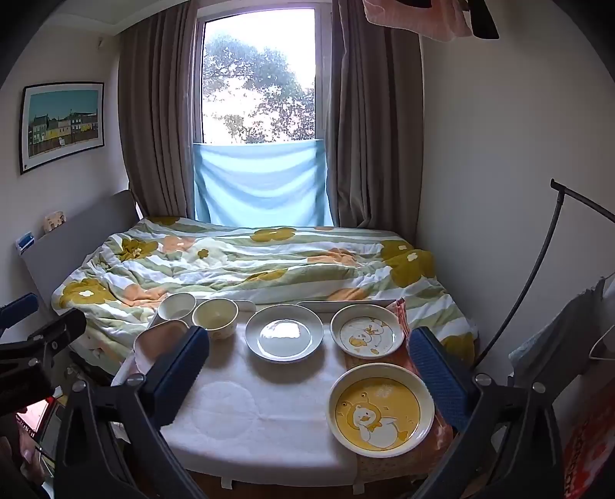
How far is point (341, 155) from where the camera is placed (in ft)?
4.761

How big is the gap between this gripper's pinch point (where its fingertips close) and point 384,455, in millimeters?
312

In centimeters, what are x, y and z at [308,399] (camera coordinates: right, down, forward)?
(0.1, 26.1, 38.7)

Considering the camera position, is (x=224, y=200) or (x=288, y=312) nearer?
(x=288, y=312)

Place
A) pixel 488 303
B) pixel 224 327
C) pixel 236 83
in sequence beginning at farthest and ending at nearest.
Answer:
1. pixel 236 83
2. pixel 488 303
3. pixel 224 327

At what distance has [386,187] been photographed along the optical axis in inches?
57.87

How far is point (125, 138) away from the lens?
1.216 m

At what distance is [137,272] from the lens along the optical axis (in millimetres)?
975

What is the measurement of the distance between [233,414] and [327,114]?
1.702m

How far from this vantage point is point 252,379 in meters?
0.419

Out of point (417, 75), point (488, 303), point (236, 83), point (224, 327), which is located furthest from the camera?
point (236, 83)

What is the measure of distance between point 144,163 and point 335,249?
60.91 inches

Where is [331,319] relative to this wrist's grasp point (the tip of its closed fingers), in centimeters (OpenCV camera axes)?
(5.6, 11.1, 44.5)

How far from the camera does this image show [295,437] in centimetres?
31.7

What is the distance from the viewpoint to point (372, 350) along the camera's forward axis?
1.578ft

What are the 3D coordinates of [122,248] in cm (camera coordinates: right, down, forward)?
(-108.2, -7.0, 105.4)

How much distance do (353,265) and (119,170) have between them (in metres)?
1.831

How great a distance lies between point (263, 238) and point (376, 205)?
2.583 feet

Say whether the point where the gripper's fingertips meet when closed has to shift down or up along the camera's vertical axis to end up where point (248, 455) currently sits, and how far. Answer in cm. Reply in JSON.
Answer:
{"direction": "down", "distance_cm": 28.2}

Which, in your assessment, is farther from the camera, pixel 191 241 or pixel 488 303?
pixel 191 241

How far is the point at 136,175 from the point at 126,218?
1.270 ft

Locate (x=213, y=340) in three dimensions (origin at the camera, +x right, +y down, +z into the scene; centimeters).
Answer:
(-22.2, 18.8, 49.8)

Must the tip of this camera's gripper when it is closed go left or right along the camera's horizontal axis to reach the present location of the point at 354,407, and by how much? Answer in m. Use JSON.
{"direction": "right", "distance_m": 0.083}

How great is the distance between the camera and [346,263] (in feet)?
3.754

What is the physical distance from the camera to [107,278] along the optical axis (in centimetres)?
86.7

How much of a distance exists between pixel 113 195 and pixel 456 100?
2299 mm
